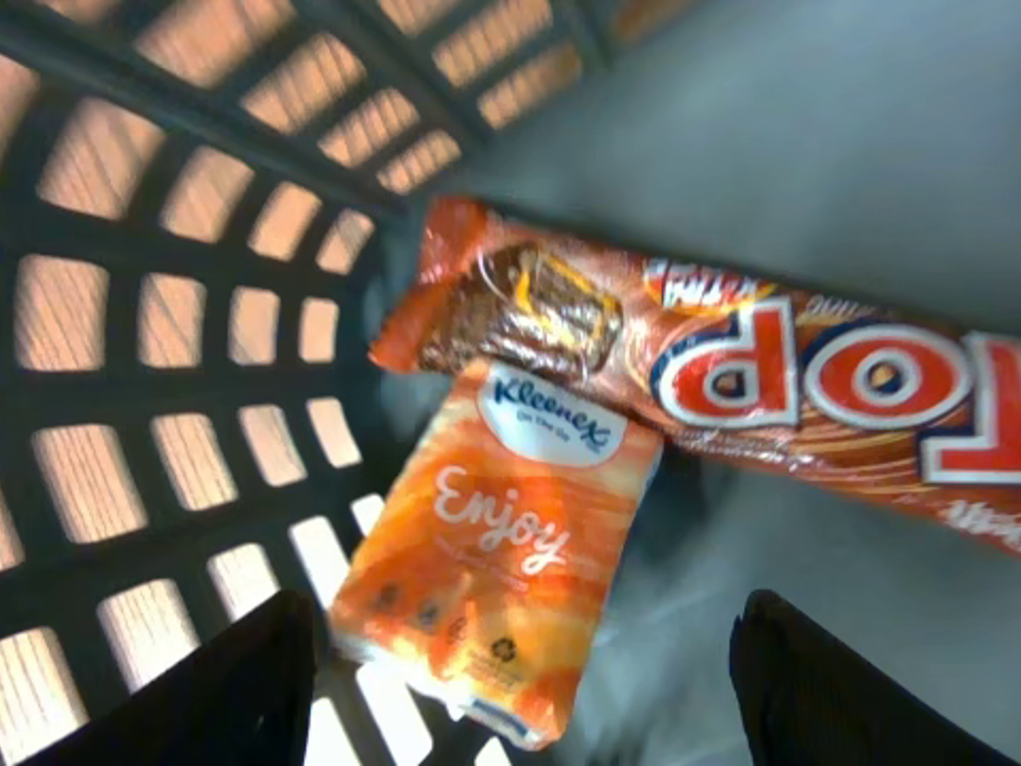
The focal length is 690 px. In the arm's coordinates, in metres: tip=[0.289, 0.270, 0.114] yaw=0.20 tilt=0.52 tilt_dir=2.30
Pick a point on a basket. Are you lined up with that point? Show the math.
Basket: pixel (141, 177)
Going straight down, the gripper lands at: (584, 543)
Offset right in the picture ≈ -0.078 m
Offset up in the picture ≈ 0.072 m
Picture right, in the arm's axes = (cos(yaw), sin(yaw)) = (cos(0.20), sin(0.20)) = (0.980, 0.199)
Picture up, in the arm's axes = (-sin(yaw), cos(yaw)) = (-0.199, 0.980)
Move = offset right × picture right + offset up × picture up = -0.078 × (0.980, 0.199) + 0.072 × (-0.199, 0.980) = (-0.091, 0.055) m
Goal = tip + move = (0.289, 0.270) + (-0.091, 0.055) = (0.198, 0.325) m
Length of the move = √((-0.091)² + 0.055²) = 0.106 m
Lined up (within 0.02 m)? 0.106 ≥ 0.02, so no
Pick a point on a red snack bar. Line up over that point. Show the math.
Red snack bar: pixel (964, 426)
Going straight down, the gripper lands at: (584, 543)
Offset right in the picture ≈ 0.078 m
Offset up in the picture ≈ 0.025 m
Picture right, in the arm's axes = (cos(yaw), sin(yaw)) = (cos(0.20), sin(0.20)) = (0.980, 0.199)
Picture up, in the arm's axes = (-sin(yaw), cos(yaw)) = (-0.199, 0.980)
Move = offset right × picture right + offset up × picture up = 0.078 × (0.980, 0.199) + 0.025 × (-0.199, 0.980) = (0.071, 0.040) m
Goal = tip + move = (0.289, 0.270) + (0.071, 0.040) = (0.360, 0.310) m
Length of the move = √(0.071² + 0.040²) = 0.081 m
Lined up before the move (within 0.02 m)? 0.081 ≥ 0.02, so no
